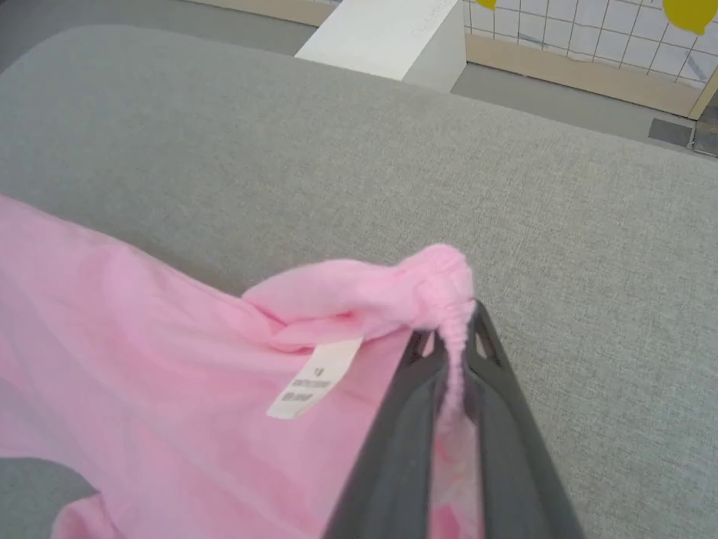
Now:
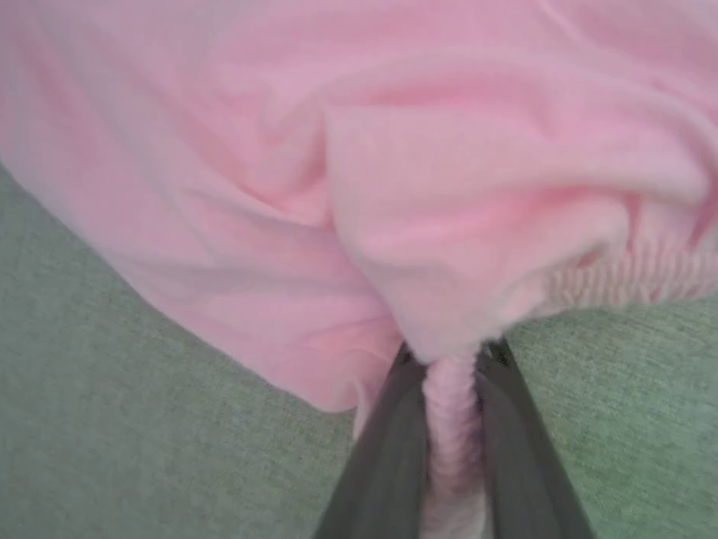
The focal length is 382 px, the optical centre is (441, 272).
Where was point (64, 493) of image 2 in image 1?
out of view
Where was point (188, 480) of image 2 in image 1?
out of view
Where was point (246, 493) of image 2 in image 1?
out of view
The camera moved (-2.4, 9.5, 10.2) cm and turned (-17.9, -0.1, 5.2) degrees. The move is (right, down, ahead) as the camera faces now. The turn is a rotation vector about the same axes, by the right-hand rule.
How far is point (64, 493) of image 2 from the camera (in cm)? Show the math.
Same point in image 1: out of view, so can't triangulate
Estimated depth ≈ 12.1 cm
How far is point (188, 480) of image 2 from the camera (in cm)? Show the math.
Same point in image 1: out of view, so can't triangulate
Estimated depth ≈ 11.3 cm
